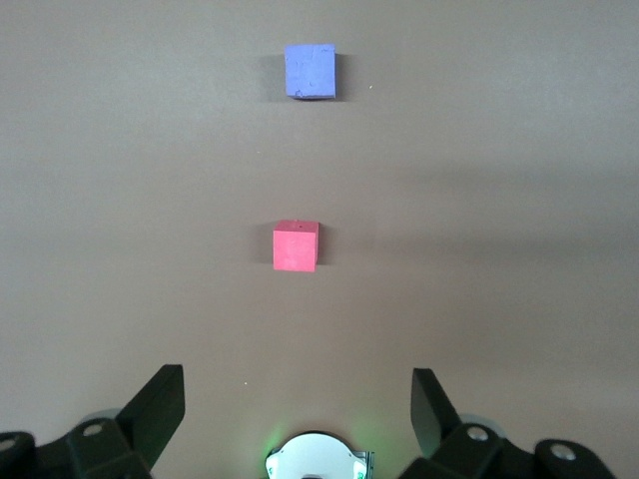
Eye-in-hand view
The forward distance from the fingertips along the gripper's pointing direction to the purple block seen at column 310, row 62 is 33.2 cm.
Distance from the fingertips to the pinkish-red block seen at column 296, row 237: 38.5 cm.
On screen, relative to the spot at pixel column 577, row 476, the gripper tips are higher.
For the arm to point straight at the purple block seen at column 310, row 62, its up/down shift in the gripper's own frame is 25.7 cm up.
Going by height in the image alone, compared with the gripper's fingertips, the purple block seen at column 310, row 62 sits higher.
